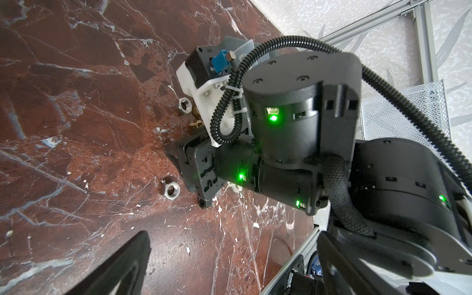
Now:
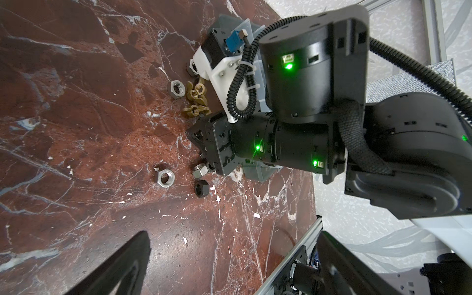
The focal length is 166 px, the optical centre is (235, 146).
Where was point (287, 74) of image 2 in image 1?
moved
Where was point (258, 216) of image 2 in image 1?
[257, 226]
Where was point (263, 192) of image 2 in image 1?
[262, 202]
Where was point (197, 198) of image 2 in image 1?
[200, 209]
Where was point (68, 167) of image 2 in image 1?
[85, 181]
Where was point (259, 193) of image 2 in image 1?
[259, 203]
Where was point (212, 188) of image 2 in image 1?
[214, 199]
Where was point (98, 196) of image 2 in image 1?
[110, 208]
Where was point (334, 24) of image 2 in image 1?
moved
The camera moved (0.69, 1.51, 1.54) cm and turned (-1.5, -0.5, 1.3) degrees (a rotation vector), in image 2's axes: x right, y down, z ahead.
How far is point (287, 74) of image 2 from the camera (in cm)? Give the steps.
Match in image 1: it moved, so can't triangulate
Depth ≈ 11.3 cm
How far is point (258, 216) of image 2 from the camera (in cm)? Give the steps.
Match in image 1: (257, 226)
Lens distortion: small, but non-square pixels can throw off triangulation
Depth ≈ 39.8 cm
